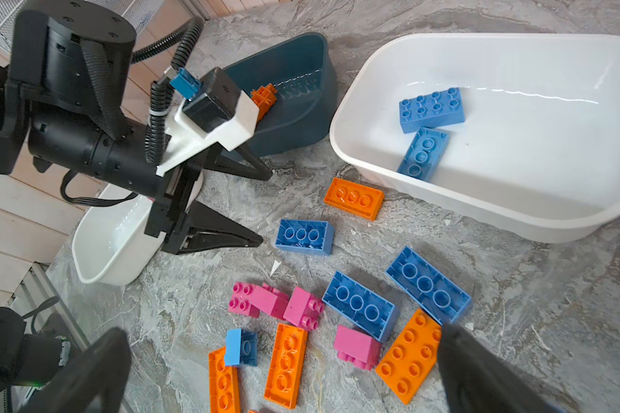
Q: If the small blue brick near (x=433, y=110) were slid sideways to the farther side edge of the photo, which edge would it reach, right or left?
A: left
Q: Someone meant to say 'the left one' of the small blue brick near (x=433, y=110) and the pink brick near (x=304, y=311), as the camera sees them, but said 'the right one' by mistake. Which did they intend, the small blue brick near (x=433, y=110) or the pink brick near (x=304, y=311)?
A: the pink brick
Q: Measuring in pixels up from the bottom edge of the photo, is the pink brick near (x=304, y=311) at a lesser height than the small blue brick near (x=433, y=110)?
A: yes
